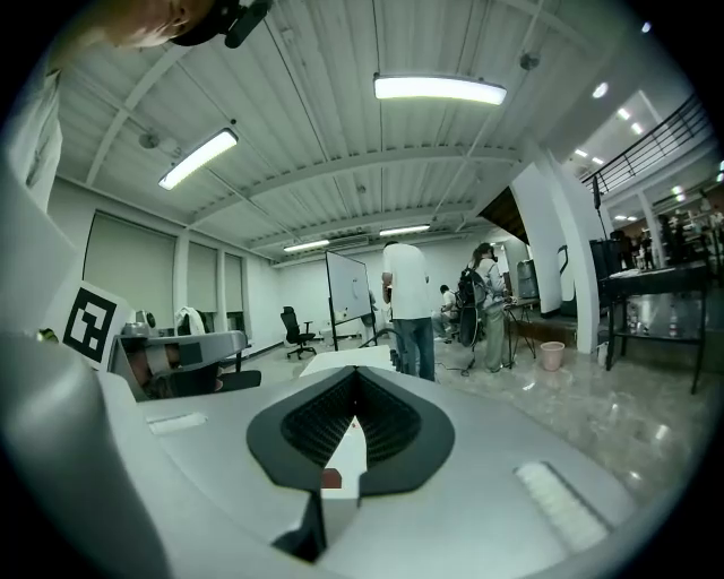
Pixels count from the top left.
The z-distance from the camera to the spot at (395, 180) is 8.2 ft.
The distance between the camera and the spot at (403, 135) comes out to 5.3 ft.
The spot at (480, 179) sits 7.9 ft from the camera.
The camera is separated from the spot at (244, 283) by 12.7 ft.
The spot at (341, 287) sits 6.9 ft from the camera.
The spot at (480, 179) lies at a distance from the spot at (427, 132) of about 5.3 ft.
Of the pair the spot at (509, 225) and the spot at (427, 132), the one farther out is the spot at (509, 225).
